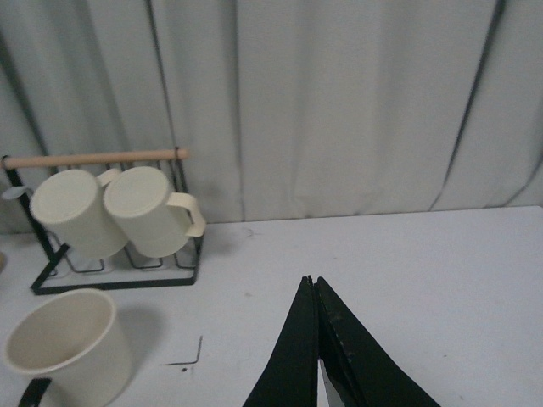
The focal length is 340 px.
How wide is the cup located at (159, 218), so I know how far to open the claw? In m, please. 0.080 m
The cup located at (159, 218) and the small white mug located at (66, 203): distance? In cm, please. 10.3 cm
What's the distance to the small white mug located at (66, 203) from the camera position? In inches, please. 14.8 in
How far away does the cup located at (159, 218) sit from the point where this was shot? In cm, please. 38.7 cm
